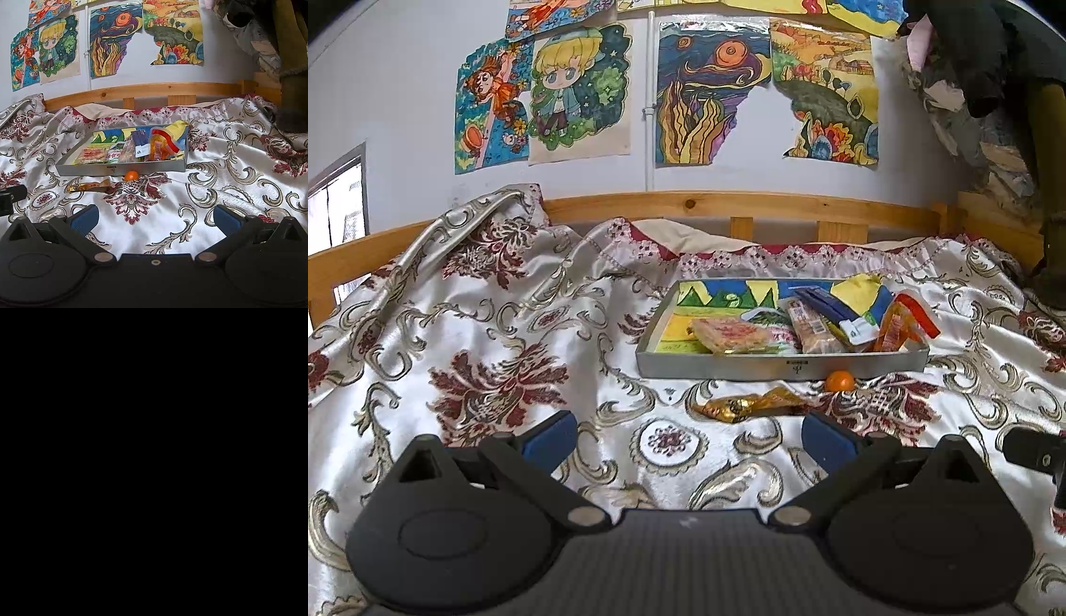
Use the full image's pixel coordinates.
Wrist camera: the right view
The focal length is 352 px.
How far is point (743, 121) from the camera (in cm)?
67.8
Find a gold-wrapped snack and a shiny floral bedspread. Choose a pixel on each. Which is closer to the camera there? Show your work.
Gold-wrapped snack: pixel (747, 405), depth ≈ 33.2 cm
Shiny floral bedspread: pixel (498, 342), depth ≈ 41.5 cm
Compare the depths: 33.2 < 41.5
Closer: gold-wrapped snack
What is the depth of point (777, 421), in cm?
29.4
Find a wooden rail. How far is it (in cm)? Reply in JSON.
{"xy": [735, 204], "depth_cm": 69.1}
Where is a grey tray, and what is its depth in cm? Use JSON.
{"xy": [782, 368], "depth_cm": 38.0}
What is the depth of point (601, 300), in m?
0.521
